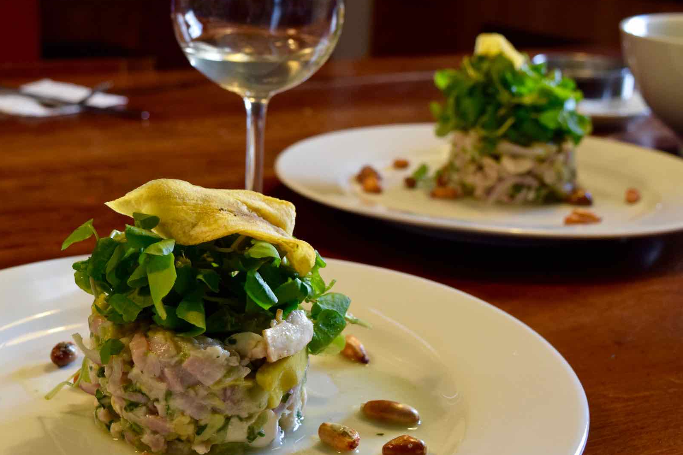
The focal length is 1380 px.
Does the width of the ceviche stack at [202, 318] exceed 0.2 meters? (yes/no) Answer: No.
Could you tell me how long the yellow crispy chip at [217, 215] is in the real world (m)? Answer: 0.082 meters.
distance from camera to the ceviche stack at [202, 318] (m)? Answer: 0.522 meters.
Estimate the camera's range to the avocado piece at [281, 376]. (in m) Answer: 0.541 meters.
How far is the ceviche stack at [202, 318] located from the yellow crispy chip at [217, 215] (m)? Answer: 0.040 meters.
